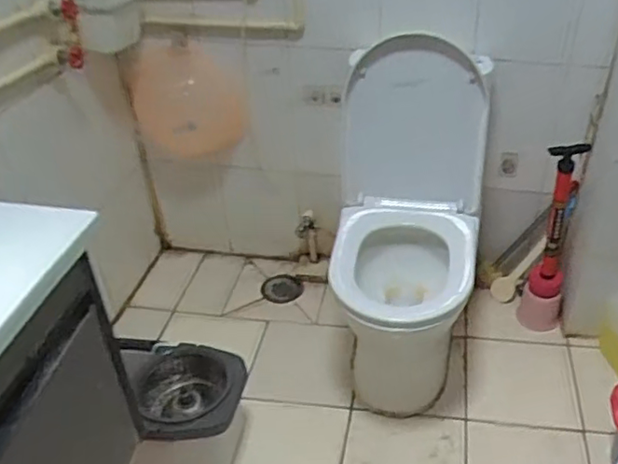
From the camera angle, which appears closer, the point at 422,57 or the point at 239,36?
the point at 422,57

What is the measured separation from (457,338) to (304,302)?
1.608 feet

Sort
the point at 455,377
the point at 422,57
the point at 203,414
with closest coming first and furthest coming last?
1. the point at 203,414
2. the point at 422,57
3. the point at 455,377

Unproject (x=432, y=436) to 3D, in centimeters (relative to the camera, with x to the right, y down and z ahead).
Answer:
(30.7, 50.9, 151.4)

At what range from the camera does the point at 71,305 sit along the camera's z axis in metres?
0.892

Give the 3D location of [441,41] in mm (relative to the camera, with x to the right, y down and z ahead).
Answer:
(324, -465, 1493)

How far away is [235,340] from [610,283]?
1.094 m

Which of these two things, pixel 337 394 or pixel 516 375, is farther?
pixel 337 394

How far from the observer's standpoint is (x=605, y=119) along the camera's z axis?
4.953 feet

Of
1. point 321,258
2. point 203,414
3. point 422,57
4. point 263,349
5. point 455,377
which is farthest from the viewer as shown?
point 321,258

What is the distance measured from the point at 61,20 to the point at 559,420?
5.379 ft

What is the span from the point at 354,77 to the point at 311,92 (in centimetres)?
29.3

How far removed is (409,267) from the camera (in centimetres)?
161.7

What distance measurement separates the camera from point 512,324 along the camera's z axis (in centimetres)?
185.4

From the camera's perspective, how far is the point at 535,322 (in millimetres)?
1737

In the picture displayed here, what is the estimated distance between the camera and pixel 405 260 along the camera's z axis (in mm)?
1602

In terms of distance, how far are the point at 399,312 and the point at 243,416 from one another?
552mm

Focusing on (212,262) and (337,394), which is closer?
(337,394)

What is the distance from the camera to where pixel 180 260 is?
2143 millimetres

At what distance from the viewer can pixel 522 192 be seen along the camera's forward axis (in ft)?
5.780

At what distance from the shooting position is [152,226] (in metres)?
2.123

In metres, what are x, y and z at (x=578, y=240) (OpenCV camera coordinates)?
(0.773, 0.024, 1.706)

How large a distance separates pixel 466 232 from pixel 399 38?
50.8cm
